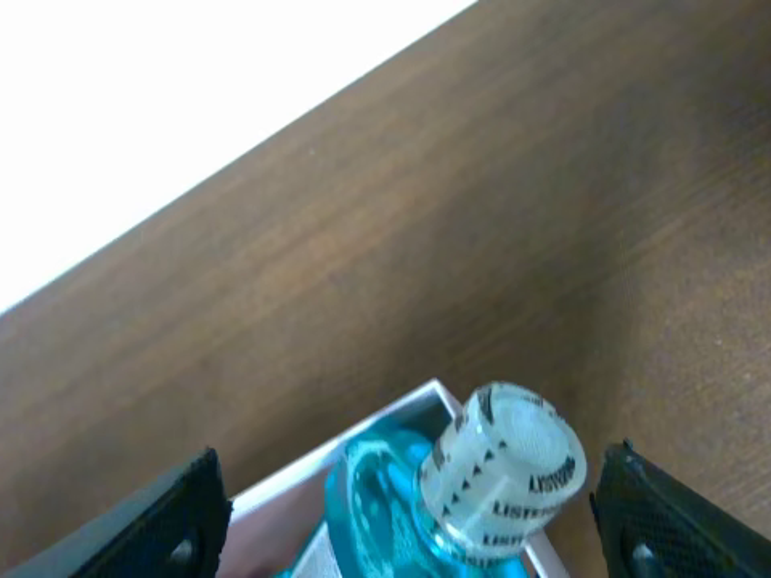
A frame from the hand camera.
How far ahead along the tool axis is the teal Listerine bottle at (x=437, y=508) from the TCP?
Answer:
1.8 centimeters.
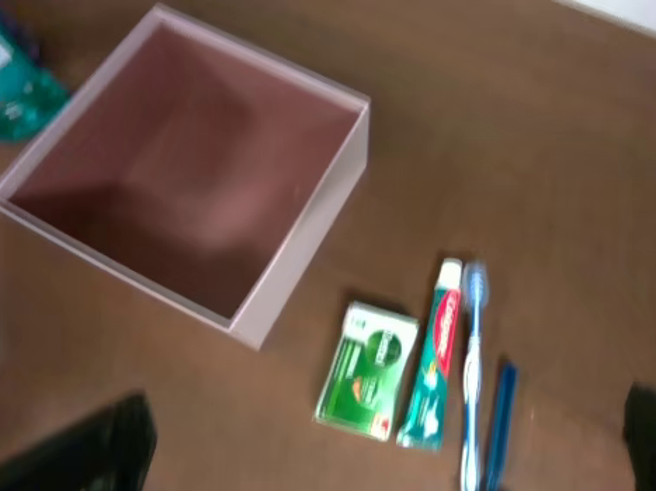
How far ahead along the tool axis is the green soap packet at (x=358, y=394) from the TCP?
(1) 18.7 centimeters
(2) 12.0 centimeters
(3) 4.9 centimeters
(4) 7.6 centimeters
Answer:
1
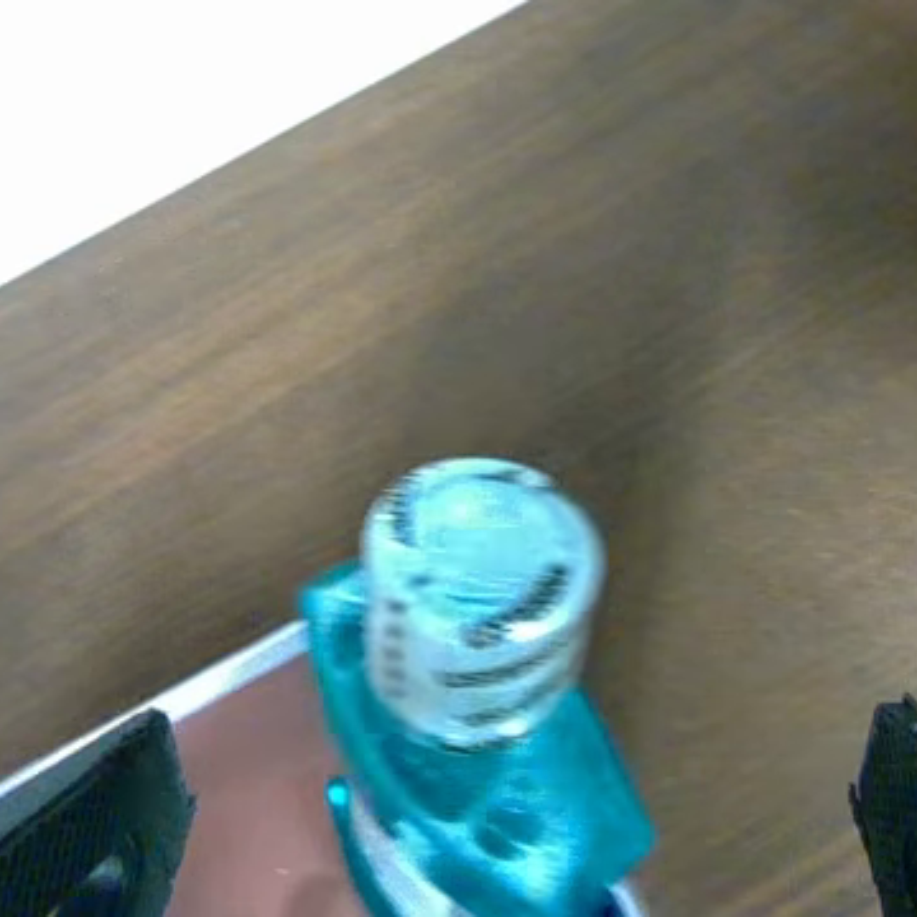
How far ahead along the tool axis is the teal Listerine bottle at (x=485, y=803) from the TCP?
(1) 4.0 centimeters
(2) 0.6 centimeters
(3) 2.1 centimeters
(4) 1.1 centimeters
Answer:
3
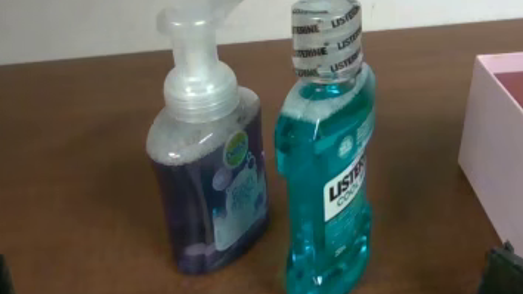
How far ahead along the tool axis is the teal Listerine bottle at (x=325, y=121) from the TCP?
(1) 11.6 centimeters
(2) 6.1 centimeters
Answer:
1
